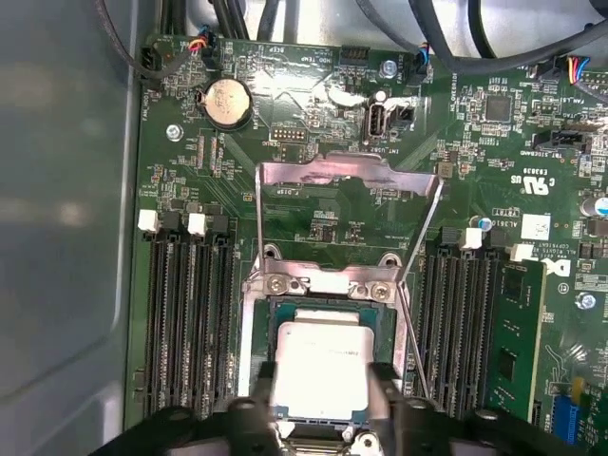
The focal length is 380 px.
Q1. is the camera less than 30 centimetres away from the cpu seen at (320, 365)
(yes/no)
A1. Yes

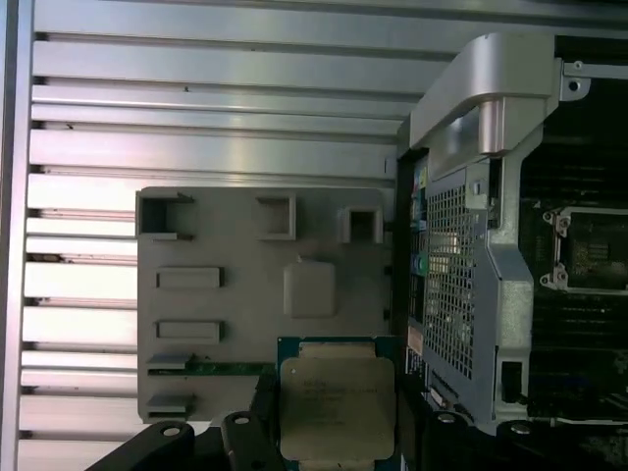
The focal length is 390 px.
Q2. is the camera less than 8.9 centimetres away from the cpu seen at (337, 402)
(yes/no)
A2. No

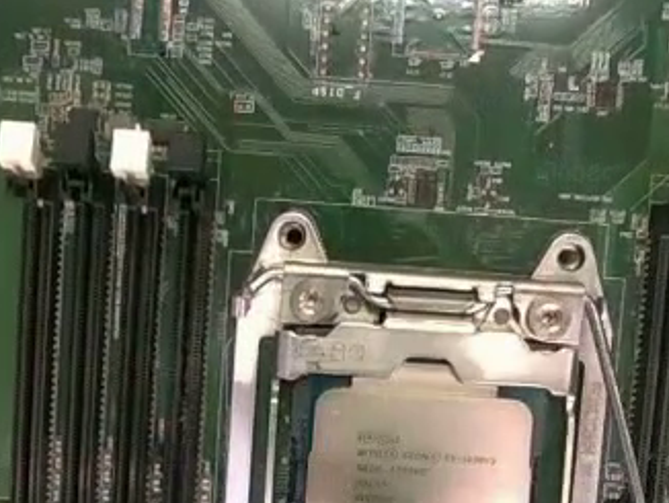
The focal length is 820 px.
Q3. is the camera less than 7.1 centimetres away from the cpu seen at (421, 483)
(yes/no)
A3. No

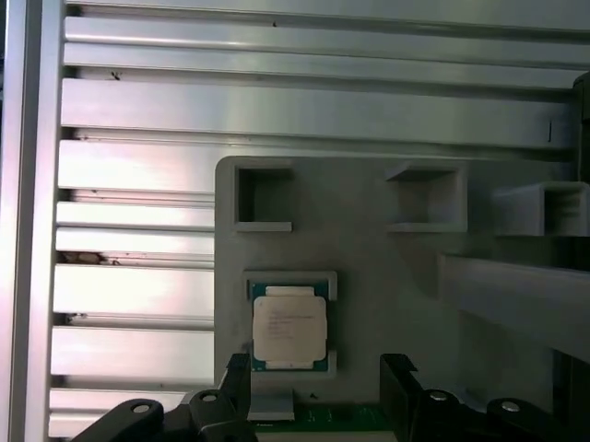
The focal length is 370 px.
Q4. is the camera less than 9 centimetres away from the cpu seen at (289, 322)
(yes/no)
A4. No

